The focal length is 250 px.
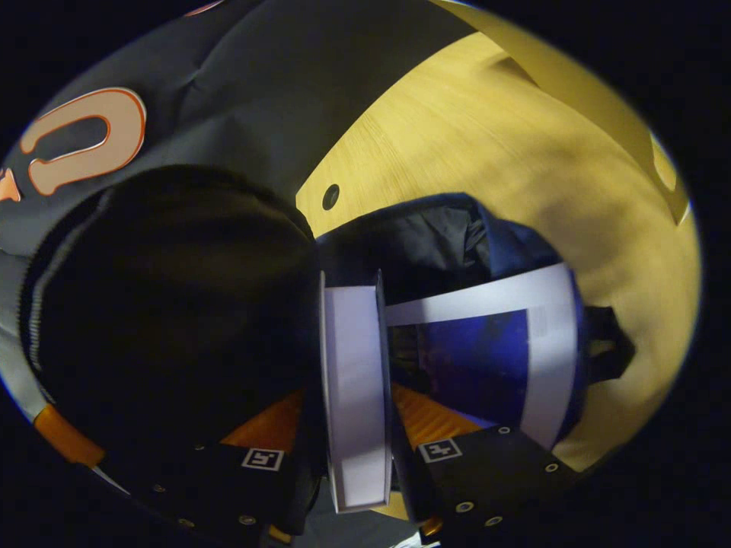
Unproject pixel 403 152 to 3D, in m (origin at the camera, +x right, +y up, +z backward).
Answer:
(0.059, 0.190, -0.302)

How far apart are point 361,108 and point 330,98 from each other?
68mm

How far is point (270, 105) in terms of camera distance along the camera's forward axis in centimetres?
28.4

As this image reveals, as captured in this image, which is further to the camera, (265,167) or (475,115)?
(265,167)

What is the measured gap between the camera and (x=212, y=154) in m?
0.326

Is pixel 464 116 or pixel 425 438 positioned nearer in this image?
pixel 425 438

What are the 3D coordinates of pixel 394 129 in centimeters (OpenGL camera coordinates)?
(5.3, 25.2, -31.6)

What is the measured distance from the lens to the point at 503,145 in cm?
19.2

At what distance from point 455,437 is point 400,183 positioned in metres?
0.311

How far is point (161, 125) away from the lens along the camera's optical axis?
21.3 cm

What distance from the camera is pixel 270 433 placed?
7.9 centimetres

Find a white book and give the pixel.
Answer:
[353, 342]

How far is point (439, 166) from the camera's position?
257 mm

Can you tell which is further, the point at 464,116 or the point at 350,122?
the point at 350,122

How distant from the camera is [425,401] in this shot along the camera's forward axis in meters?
0.112

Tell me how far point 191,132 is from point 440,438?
0.498m

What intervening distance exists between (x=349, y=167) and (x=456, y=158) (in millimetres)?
215

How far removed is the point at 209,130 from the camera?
0.910ft
